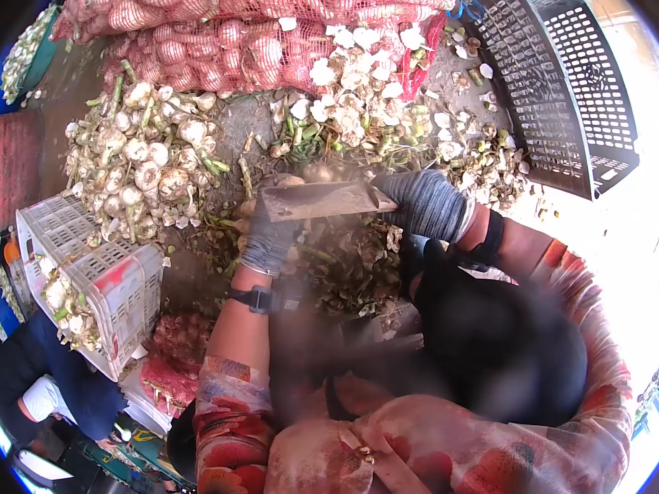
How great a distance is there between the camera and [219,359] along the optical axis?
27.2 cm

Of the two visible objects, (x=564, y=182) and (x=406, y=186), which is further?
(x=564, y=182)

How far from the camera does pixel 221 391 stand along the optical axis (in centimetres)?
25.1

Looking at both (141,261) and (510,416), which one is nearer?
(510,416)

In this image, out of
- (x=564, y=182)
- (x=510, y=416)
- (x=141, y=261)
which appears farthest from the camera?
(x=141, y=261)

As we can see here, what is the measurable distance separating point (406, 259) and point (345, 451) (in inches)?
15.06

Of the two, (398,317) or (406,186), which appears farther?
(398,317)

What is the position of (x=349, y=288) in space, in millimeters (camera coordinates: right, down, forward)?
(43, 89, 538)

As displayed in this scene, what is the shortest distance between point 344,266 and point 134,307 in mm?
545

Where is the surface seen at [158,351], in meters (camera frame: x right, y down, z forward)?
(-0.525, 0.317, 0.599)

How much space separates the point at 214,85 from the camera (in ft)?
1.149

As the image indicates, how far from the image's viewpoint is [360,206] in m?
0.299

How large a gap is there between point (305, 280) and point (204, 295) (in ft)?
0.988

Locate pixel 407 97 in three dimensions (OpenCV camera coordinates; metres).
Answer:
(0.138, -0.269, 0.380)

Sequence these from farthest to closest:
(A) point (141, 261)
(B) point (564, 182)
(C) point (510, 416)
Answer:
1. (A) point (141, 261)
2. (B) point (564, 182)
3. (C) point (510, 416)

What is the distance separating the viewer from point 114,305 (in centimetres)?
39.5

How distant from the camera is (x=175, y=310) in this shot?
645 millimetres

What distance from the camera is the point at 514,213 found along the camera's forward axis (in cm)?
48.4

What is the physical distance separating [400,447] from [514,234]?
0.863 feet

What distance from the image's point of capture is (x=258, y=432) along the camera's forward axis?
0.758ft

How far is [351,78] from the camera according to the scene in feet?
1.163

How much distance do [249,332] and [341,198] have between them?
206 millimetres

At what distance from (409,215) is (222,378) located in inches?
11.99
